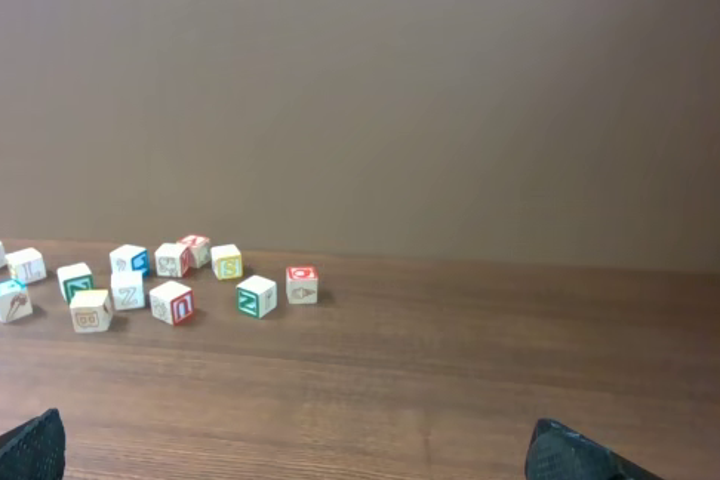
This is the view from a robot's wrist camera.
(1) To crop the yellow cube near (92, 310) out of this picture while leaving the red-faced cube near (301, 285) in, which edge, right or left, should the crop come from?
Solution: left
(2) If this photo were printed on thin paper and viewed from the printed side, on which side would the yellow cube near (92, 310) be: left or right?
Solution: left
